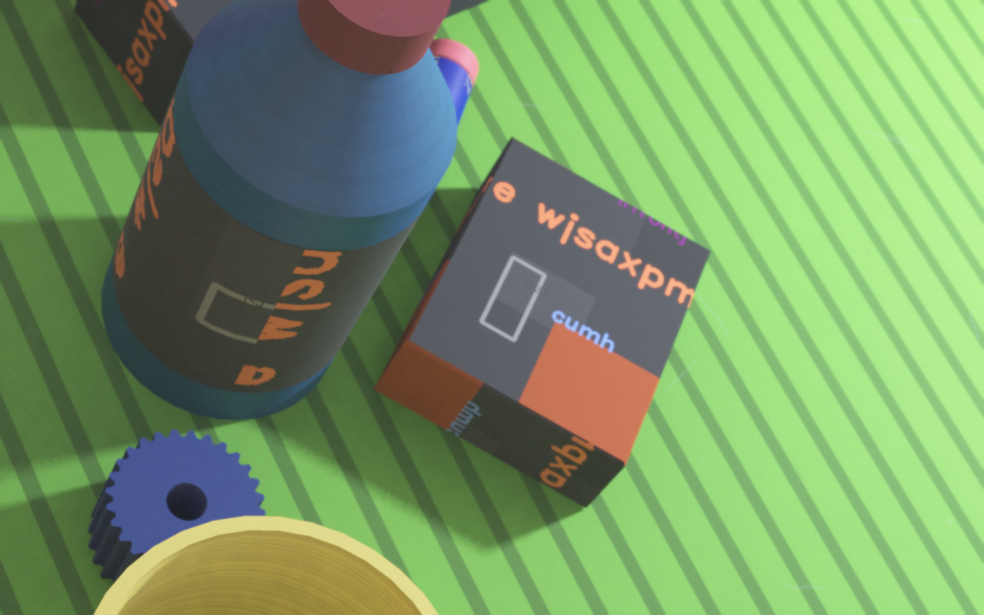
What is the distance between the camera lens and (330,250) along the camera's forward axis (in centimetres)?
42.8

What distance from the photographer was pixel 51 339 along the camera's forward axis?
48.5 centimetres

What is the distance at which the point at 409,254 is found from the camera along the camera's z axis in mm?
541

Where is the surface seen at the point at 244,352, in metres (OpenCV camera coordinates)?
(-0.060, 0.011, 0.463)

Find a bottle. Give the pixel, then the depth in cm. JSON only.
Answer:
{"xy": [277, 198], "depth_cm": 41.3}

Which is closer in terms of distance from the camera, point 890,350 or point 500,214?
point 500,214

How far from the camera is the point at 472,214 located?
0.522 meters

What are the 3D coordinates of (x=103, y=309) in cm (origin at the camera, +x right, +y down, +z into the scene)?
(-10.0, 0.1, 49.3)

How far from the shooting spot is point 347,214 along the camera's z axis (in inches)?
16.41

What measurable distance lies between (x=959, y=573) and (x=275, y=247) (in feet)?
0.792

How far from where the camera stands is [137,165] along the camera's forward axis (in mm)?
523

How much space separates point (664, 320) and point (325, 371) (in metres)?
0.096

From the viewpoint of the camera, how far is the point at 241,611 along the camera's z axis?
15.99 inches

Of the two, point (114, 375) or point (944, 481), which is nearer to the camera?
point (114, 375)

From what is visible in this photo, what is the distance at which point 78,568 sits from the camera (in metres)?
0.456

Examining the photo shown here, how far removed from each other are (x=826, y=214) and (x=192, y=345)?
9.22 inches

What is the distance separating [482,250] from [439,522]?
0.075 meters

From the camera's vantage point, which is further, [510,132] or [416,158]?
[510,132]
